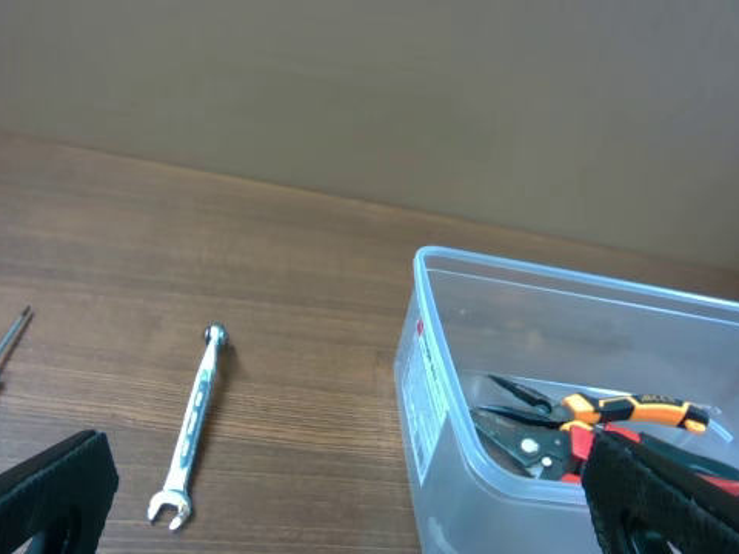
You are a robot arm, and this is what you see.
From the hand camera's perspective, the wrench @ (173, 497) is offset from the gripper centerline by 13.5 centimetres down.
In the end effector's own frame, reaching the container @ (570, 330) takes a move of 16.1 centimetres right, 12.6 centimetres down and 24.6 centimetres forward.
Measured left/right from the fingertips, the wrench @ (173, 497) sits 9.0 centimetres left.
